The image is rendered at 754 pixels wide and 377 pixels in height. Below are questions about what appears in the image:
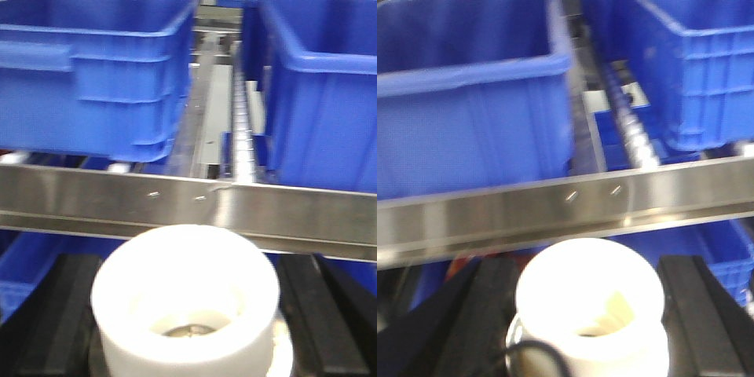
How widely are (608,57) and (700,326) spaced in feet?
2.941

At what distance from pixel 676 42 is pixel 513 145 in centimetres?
24.0

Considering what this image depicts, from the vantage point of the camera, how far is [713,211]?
0.528m

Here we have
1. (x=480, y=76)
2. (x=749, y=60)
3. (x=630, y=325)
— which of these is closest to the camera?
(x=630, y=325)

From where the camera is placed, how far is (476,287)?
10.5 centimetres

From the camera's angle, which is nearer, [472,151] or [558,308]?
[558,308]

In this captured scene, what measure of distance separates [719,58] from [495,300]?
460 millimetres

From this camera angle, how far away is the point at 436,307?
92 mm

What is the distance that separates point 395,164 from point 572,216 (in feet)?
0.724

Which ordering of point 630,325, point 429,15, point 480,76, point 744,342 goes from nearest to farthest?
point 744,342, point 630,325, point 480,76, point 429,15

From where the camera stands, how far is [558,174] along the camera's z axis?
495mm

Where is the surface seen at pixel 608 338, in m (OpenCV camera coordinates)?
(0.010, 0.036, 0.095)

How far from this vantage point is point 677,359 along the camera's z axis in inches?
3.48

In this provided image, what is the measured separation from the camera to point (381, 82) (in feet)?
1.314

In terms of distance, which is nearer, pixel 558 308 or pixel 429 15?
pixel 558 308

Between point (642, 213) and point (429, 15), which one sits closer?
point (642, 213)

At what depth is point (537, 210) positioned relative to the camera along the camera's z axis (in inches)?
19.59

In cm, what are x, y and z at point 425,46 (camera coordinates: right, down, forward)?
(-28.5, -29.0, 79.2)

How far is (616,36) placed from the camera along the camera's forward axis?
2.778 ft

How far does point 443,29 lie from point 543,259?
2.662 feet

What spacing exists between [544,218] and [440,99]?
192mm

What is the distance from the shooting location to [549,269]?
113 mm

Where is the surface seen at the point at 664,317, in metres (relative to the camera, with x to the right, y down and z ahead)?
(0.025, 0.033, 0.101)
